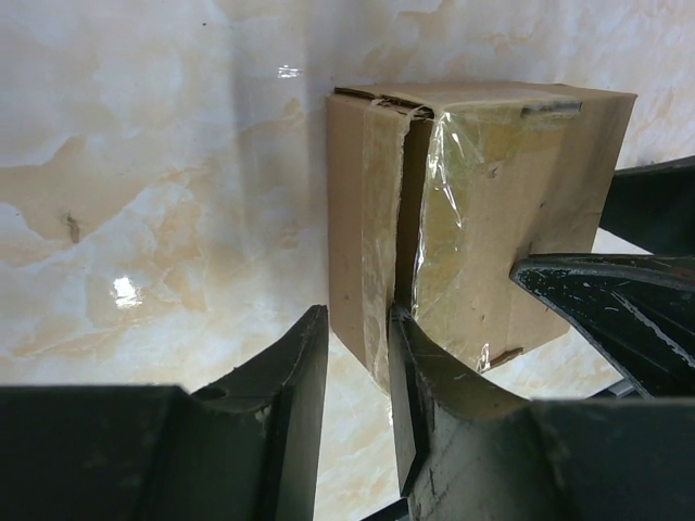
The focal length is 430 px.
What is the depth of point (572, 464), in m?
0.030
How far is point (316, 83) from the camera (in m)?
0.156
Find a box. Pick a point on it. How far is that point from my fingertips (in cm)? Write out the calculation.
Where the fingertips would meet: pixel (355, 315), depth ≈ 14.9 cm
Box: pixel (457, 179), depth ≈ 12.8 cm
Ahead = object depth - fingertip depth = 12.8 - 14.9 = -2.1 cm
Right of the fingertips ≈ 3.1 cm
Down from the fingertips ≈ -4.4 cm
Distance = sqrt(ahead^2 + right^2 + down^2) = sqrt((-2.1)^2 + 3.1^2 + (-4.4)^2) = 5.8 cm
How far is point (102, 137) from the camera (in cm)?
12.8
